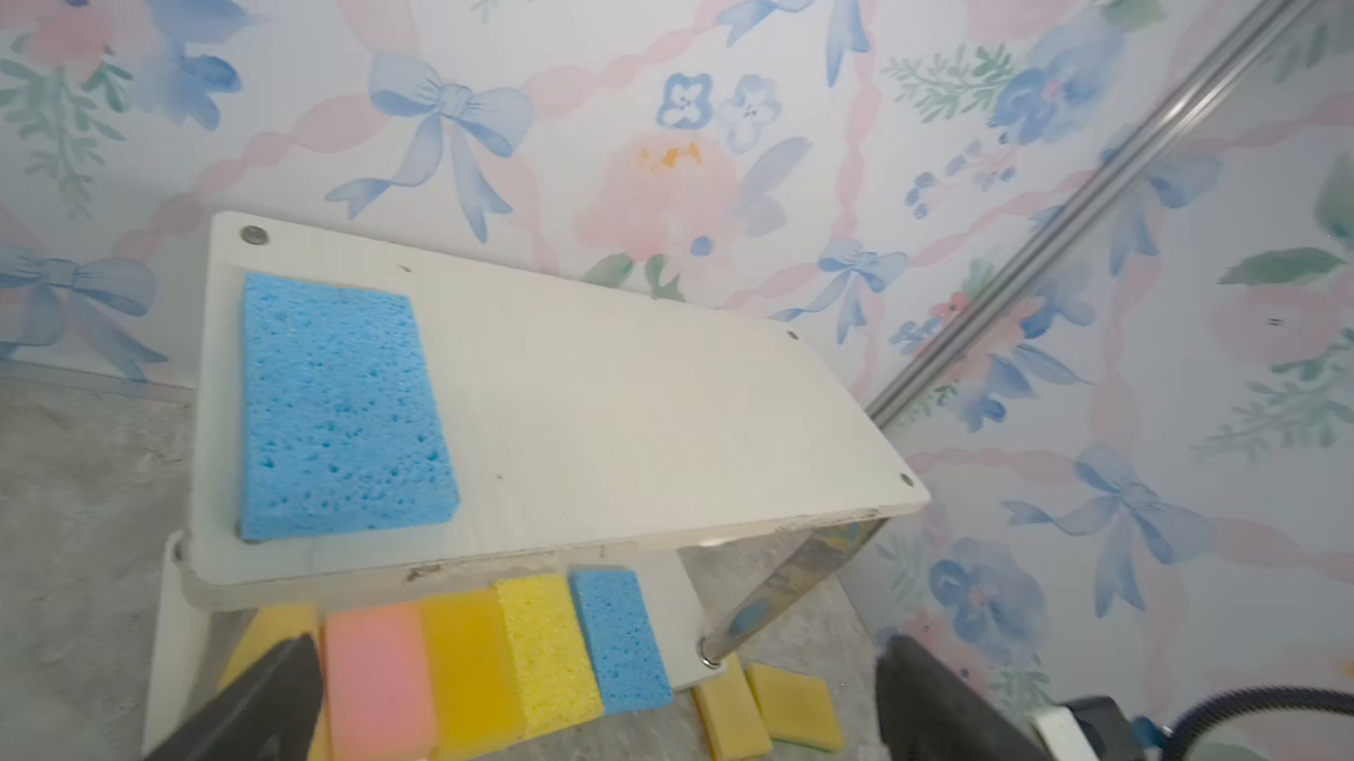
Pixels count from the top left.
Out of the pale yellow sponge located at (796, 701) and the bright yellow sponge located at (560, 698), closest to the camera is the bright yellow sponge.
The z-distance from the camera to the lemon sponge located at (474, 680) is 17.9 inches.
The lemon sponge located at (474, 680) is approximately 2.6 inches in width.
